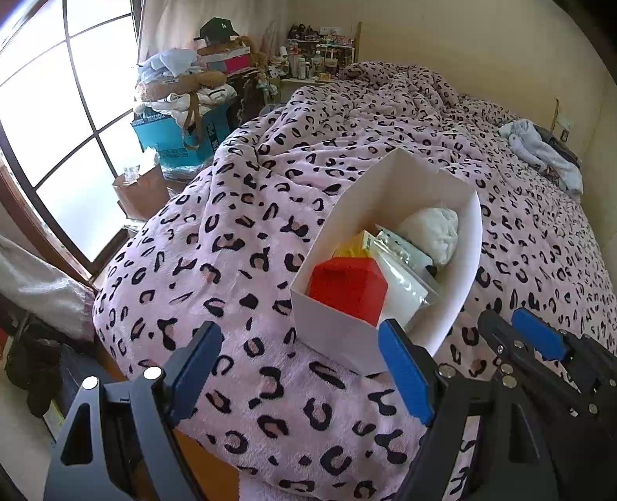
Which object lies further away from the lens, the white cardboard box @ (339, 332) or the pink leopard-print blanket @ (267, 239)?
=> the pink leopard-print blanket
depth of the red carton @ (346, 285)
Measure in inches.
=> 7 in
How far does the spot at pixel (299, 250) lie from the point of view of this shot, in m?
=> 0.36 m
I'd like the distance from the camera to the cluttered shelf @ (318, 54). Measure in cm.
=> 132 cm
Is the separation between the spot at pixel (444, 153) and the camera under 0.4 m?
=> no
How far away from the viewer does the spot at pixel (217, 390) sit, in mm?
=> 232 mm
